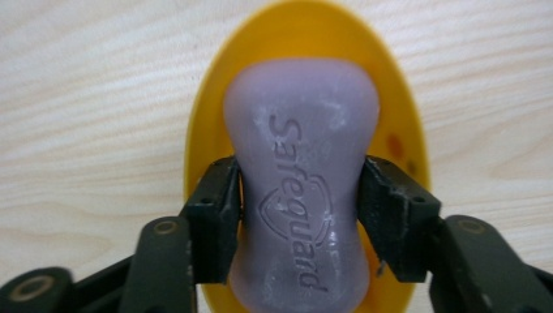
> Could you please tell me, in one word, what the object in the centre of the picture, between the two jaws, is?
Soap
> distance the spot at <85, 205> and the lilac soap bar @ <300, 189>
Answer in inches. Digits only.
4.9
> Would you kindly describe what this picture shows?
A purple bar of Safeguard soap sits between two black gripper fingers over an oval yellow dish on a pale wood-grain surface.
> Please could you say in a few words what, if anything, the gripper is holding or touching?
A purple bar of soap
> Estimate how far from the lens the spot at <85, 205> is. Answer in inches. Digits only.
5.7
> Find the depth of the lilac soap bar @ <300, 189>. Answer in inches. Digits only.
3.1
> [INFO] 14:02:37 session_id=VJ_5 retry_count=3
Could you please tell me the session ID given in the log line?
The session ID is VJ_5.
